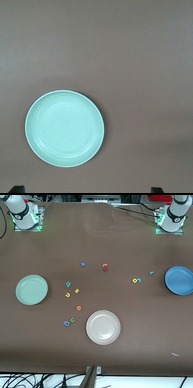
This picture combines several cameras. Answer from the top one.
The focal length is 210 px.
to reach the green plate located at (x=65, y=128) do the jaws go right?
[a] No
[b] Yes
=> [a]
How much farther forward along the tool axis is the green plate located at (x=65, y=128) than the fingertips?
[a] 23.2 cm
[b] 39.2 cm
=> [b]
